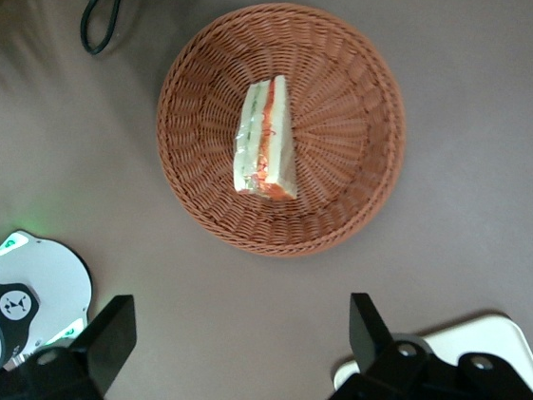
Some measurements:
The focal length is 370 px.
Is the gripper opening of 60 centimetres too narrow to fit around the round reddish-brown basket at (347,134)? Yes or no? no
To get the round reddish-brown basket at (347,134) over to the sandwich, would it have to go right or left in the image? left
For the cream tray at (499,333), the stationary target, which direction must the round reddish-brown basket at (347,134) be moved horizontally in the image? right
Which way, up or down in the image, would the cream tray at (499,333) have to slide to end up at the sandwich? up
